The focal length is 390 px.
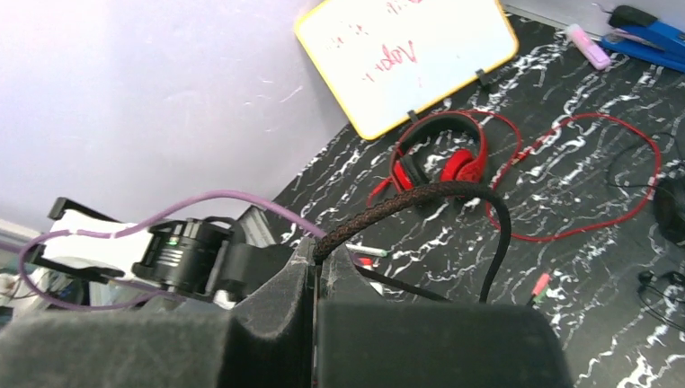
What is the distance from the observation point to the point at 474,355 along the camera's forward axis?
31 millimetres

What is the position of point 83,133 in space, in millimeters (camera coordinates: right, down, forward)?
(-469, -109, 701)

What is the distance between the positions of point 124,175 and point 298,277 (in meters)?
0.807

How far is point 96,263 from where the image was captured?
44.9cm

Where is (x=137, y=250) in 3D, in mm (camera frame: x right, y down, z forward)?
(-220, 61, 416)

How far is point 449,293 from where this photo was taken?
24.28 inches

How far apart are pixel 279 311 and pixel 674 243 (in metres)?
0.609

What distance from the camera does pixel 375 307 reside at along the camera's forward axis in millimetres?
35

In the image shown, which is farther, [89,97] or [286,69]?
[286,69]

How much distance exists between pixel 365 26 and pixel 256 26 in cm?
20.7

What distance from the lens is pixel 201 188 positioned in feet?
2.896

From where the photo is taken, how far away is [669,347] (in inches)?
17.86

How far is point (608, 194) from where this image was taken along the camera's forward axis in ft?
1.845

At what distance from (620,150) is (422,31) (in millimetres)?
396

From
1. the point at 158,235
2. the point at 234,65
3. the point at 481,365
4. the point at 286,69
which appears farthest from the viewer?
the point at 286,69

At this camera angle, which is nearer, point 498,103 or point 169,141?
point 498,103

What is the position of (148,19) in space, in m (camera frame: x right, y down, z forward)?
(-0.323, -0.291, 0.649)

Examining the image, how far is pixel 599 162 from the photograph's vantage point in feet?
1.935

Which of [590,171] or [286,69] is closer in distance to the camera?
[590,171]

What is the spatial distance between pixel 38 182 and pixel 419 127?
721mm

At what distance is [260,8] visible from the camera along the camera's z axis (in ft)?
2.373

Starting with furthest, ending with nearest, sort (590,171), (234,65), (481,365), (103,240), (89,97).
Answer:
(234,65) > (89,97) > (590,171) > (103,240) > (481,365)

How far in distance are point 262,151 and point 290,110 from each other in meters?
0.115
